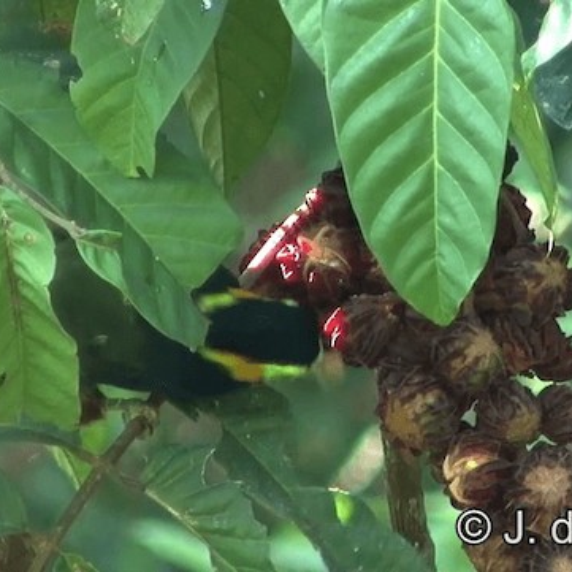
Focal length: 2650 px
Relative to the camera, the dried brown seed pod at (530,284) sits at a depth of 1.3 m.
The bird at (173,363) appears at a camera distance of 1.4 m.
